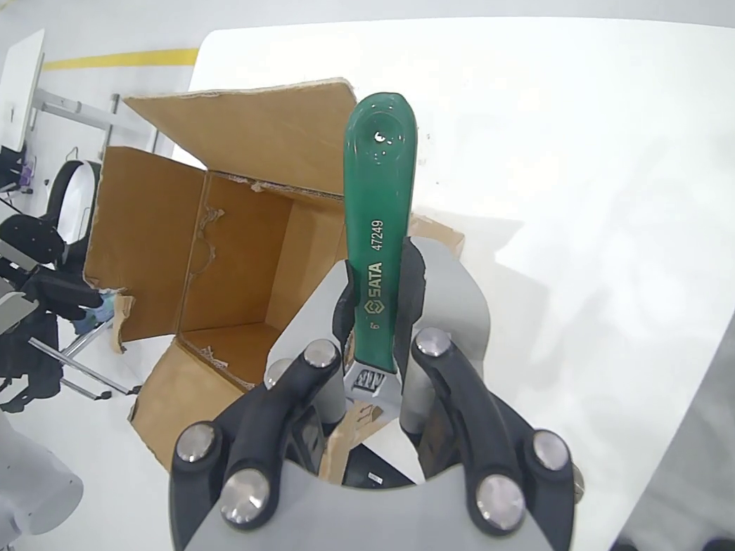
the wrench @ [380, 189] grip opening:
2 centimetres.
